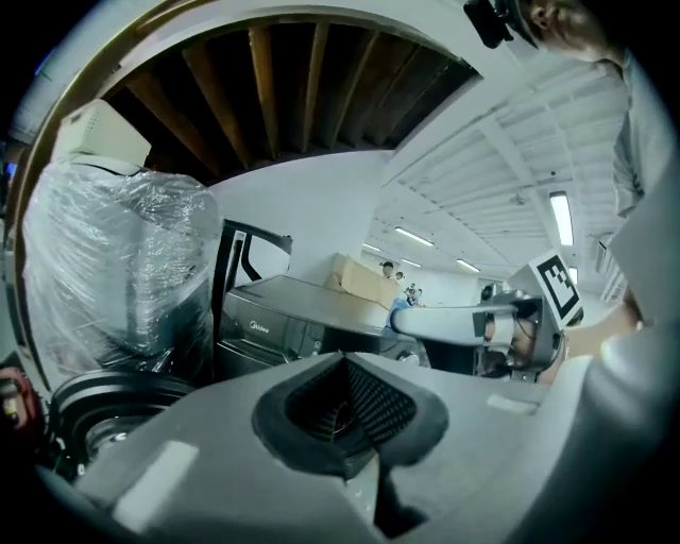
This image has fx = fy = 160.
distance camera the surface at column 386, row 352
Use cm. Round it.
36 centimetres.
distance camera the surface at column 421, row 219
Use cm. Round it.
306 centimetres.
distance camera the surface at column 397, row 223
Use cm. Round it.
360 centimetres.
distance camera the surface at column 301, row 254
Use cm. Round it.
153 centimetres.
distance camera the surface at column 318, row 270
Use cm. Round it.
163 centimetres.
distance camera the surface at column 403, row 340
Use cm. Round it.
37 centimetres.
